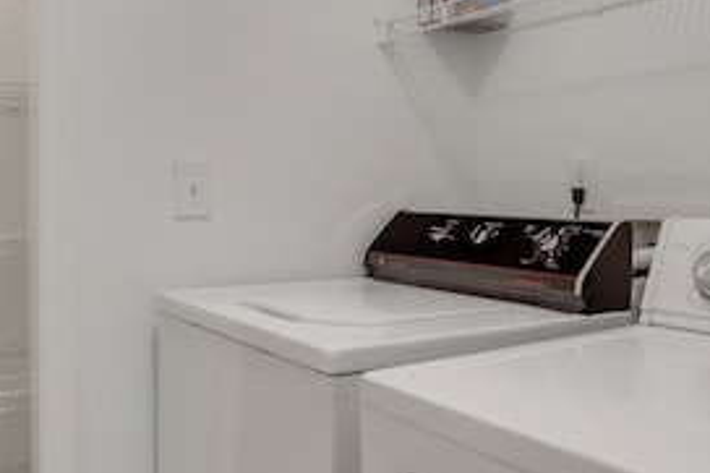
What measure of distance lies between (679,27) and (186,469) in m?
1.37

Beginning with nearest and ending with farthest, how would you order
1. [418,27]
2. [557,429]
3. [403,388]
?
[557,429]
[403,388]
[418,27]

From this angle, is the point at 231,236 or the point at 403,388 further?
the point at 231,236

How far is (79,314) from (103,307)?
1.9 inches

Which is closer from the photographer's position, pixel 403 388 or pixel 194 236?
pixel 403 388

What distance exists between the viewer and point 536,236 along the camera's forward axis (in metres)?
1.53

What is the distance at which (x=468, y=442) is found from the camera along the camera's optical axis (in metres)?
0.85

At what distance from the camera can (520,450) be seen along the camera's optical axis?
2.57 feet

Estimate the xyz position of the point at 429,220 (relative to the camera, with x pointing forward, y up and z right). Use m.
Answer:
(1.91, 0.04, 0.18)

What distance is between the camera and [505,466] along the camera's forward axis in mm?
808

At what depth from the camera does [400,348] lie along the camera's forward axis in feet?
3.72

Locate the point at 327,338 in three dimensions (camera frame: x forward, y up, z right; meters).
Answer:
(1.17, -0.15, -0.04)

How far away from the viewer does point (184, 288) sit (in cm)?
180

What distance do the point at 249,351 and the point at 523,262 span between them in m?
0.55

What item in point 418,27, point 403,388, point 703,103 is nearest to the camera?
point 403,388

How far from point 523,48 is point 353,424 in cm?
132

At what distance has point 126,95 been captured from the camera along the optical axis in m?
1.74

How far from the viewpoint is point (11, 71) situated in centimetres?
244

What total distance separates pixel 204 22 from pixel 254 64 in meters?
0.15

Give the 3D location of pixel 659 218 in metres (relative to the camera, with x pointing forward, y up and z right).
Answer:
(1.66, 0.04, 0.66)

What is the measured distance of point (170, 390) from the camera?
1678 millimetres

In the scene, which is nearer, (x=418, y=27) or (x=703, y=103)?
(x=703, y=103)

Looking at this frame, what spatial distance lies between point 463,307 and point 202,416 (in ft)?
1.72
